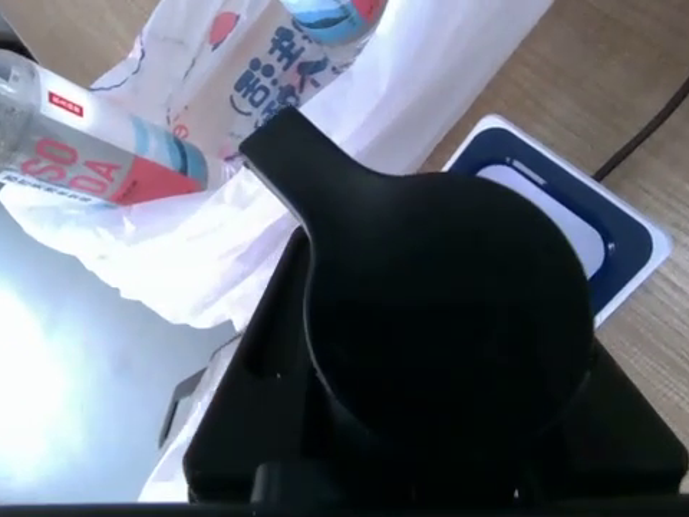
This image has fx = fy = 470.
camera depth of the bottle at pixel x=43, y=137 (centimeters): 21.0
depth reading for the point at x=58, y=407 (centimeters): 153.9
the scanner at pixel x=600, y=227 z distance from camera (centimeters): 18.3
